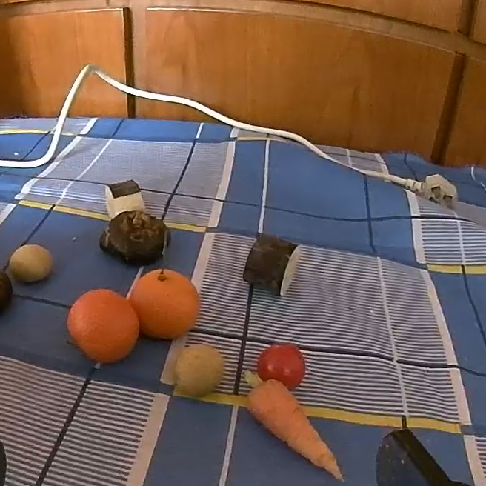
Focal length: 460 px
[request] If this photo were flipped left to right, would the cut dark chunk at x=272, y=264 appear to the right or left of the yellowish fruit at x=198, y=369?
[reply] Left.
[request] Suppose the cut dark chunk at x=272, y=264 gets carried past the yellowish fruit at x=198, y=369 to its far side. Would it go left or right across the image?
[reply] Left.
